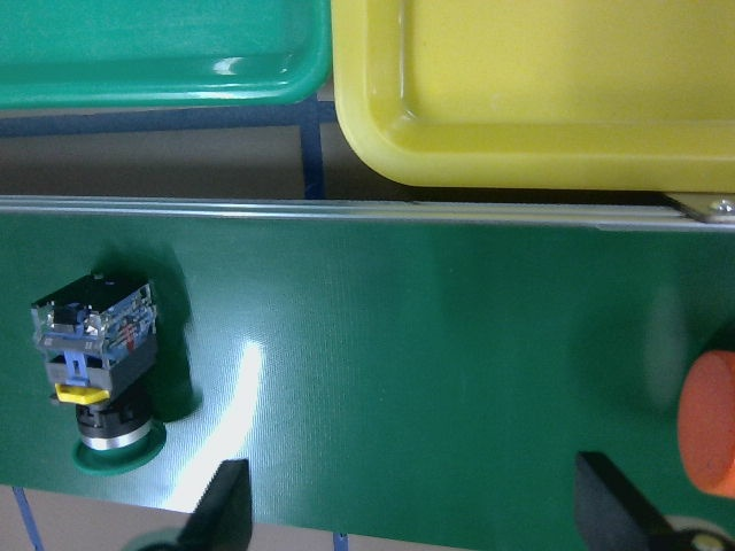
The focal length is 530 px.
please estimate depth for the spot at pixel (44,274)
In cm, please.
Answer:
Approximately 22.5 cm.
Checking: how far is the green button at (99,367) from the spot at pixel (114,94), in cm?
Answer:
Approximately 12.2 cm.
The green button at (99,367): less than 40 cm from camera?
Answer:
Yes.
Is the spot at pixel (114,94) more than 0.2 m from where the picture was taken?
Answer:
Yes.
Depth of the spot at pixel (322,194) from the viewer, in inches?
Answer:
Approximately 10.4 in.
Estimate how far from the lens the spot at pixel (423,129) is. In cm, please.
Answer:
Approximately 23.4 cm.
